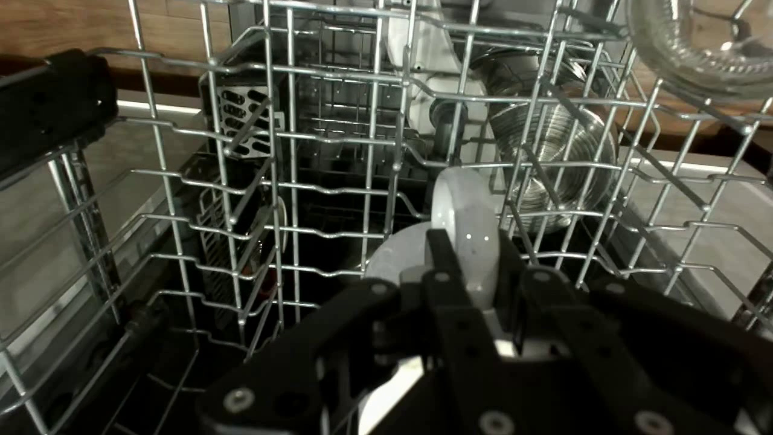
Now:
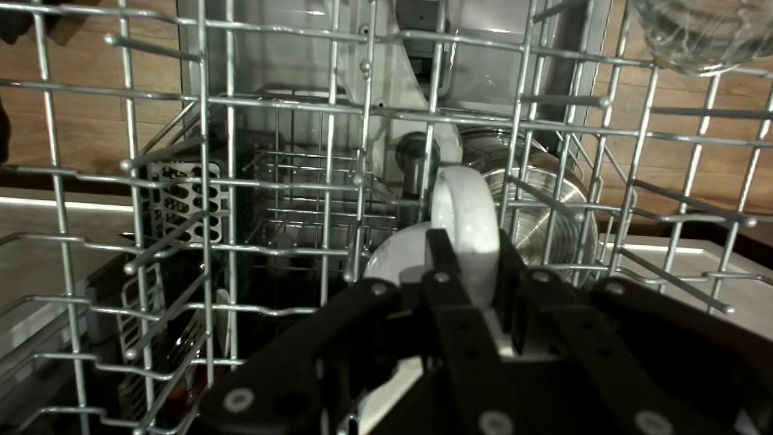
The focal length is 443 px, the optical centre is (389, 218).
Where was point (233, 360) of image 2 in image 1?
[296, 266]
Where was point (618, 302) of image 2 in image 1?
on the gripper
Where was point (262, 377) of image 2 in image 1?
on the gripper
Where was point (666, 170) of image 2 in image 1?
hidden
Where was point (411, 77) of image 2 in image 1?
[447, 43]
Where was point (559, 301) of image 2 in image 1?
on the gripper
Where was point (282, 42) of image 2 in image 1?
out of view
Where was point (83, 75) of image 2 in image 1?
out of view
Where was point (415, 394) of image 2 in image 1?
on the gripper
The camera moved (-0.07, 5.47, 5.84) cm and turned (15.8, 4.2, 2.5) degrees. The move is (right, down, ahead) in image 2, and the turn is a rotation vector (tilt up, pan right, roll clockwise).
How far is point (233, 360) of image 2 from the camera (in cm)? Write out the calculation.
Match in image 1: (296, 266)
Lens distortion: small
Corrected for the turn = (296, 266) rotated by (-15.8, -4.2, -2.5) degrees = (258, 404)
Parallax in y = 404 - 360 = 44 px
Pixels from centre = 404 - 218 = 186 px
Depth = (focal length * move down - pixels from centre * move ahead) / parallax = (443 * 5.47 - 186 * 5.84) / 44 = (2423.21 - 1086.24) / 44 = 1336.97 / 44 = 30.4 cm
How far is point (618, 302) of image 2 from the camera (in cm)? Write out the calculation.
Match in image 1: it moves with the camera, so can't triangulate
Estimated depth ≈ 11.7 cm
